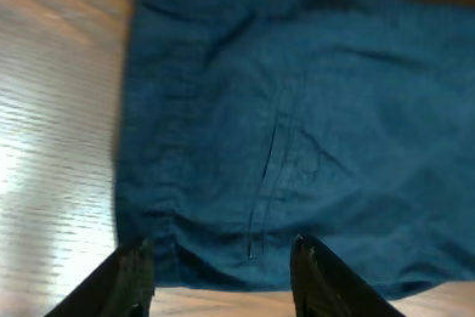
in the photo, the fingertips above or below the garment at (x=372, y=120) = below
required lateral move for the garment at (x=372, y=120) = right
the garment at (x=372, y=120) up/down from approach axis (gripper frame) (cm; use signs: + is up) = -6.8
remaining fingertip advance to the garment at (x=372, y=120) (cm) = 20.6
